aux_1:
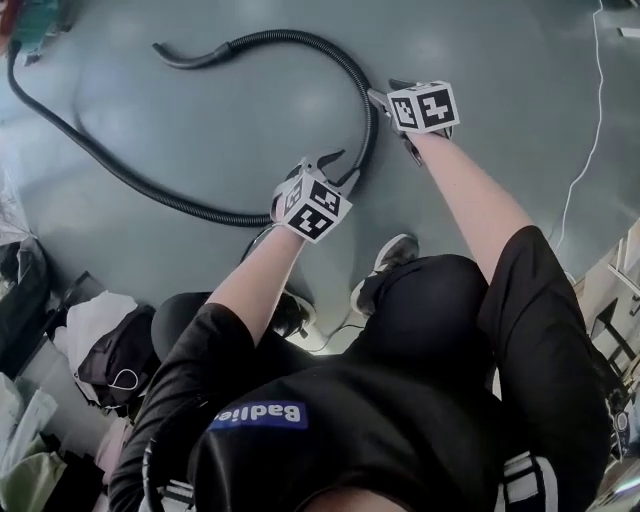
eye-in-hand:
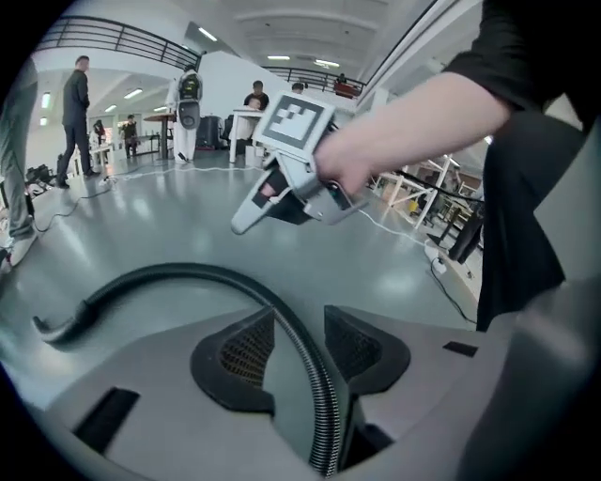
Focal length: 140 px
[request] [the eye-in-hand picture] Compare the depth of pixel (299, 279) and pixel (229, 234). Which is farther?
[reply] Pixel (229, 234)
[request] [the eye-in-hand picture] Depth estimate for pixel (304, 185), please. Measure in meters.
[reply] 0.16 m
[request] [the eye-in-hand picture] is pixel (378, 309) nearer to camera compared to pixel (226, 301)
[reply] Nope
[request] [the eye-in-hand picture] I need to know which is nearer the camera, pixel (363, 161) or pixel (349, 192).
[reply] Pixel (363, 161)
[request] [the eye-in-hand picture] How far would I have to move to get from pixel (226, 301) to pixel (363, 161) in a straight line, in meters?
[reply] 0.37 m
